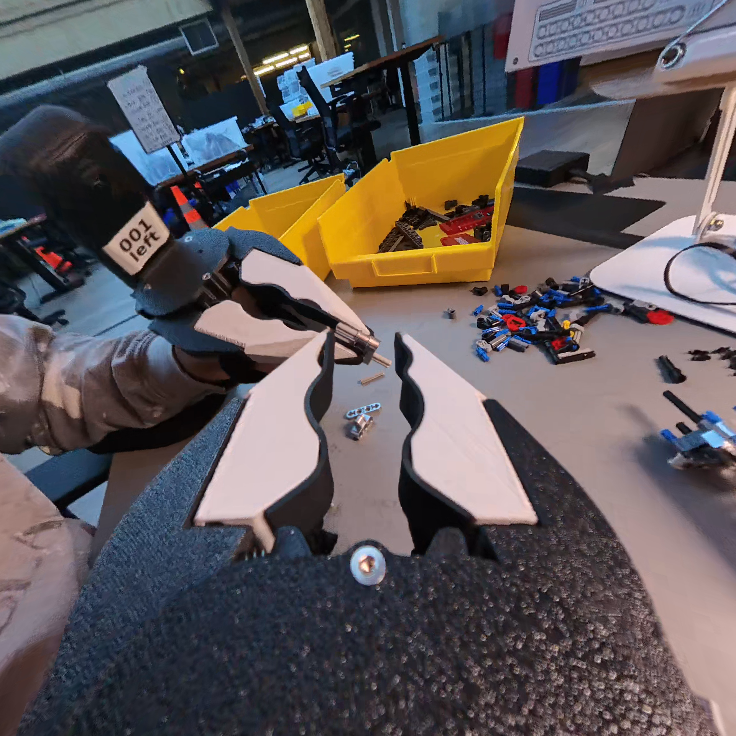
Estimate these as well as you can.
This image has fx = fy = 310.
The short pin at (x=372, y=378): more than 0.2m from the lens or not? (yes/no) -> Yes.
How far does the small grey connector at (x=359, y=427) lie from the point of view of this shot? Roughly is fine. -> About 0.26m.
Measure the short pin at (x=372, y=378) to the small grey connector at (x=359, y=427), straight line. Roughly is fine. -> About 0.06m.
